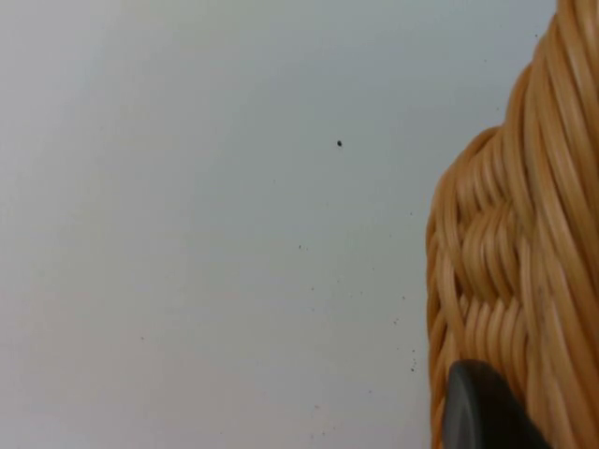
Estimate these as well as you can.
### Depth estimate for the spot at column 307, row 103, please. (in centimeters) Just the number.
26.2

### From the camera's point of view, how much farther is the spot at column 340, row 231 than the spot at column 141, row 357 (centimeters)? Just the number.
4.5

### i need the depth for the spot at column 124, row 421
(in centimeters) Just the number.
20.3

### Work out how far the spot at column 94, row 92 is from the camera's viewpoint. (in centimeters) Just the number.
22.2

